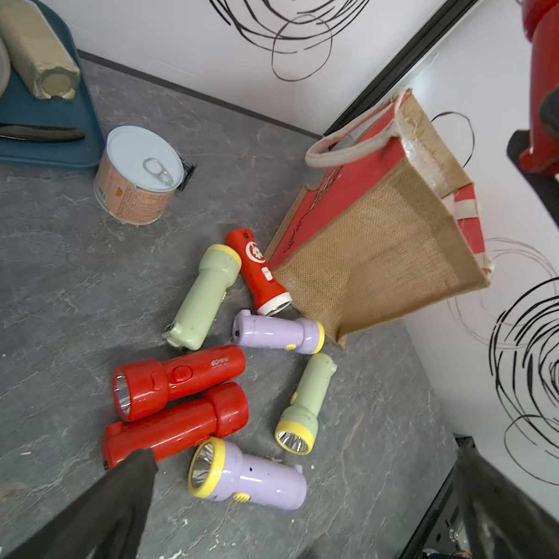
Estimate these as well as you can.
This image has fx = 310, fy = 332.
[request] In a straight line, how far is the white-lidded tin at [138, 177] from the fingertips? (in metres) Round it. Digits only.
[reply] 0.31
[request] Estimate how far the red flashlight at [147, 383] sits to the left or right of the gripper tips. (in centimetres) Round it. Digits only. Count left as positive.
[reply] +13
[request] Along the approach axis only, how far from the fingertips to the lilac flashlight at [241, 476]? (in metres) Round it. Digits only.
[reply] 0.12
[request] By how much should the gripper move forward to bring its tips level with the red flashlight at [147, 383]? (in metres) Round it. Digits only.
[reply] 0.14
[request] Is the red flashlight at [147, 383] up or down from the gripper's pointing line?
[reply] down
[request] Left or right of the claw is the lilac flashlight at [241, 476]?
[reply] left
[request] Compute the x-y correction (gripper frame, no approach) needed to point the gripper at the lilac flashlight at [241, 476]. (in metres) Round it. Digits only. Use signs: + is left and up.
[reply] [+0.06, -0.19]
